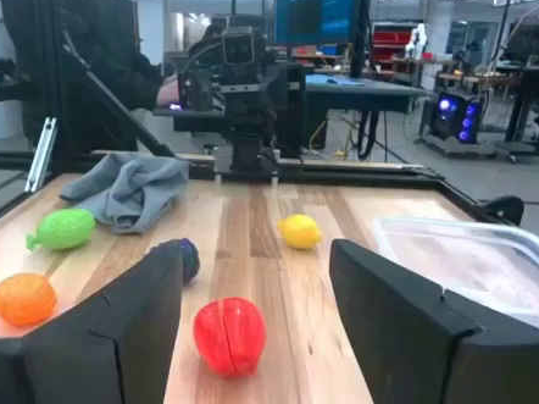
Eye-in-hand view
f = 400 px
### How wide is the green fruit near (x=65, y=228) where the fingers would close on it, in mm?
about 63 mm

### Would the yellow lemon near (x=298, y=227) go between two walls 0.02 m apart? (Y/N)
N

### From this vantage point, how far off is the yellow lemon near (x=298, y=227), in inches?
about 20 in

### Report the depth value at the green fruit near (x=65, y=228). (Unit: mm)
about 476 mm

